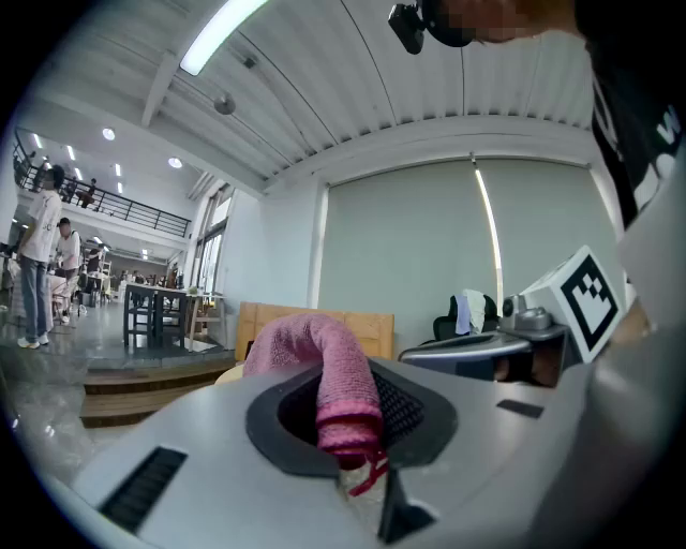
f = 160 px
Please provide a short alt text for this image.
A pink cloth hangs over a dark-rimmed opening in a grey device inside a large room.
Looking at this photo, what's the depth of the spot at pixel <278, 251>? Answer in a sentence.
It's 1.97 metres away.
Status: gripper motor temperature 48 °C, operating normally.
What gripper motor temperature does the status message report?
48 °C
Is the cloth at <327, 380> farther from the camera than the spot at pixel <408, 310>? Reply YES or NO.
NO
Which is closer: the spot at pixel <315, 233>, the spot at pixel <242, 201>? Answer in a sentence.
It's the spot at pixel <315, 233>.
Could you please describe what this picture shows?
A fisheye view shows a pink cloth on a grey device in the foreground, with a black-and-white square marker to the right, pale blinds behind, and people standing near tables and stools to the left.
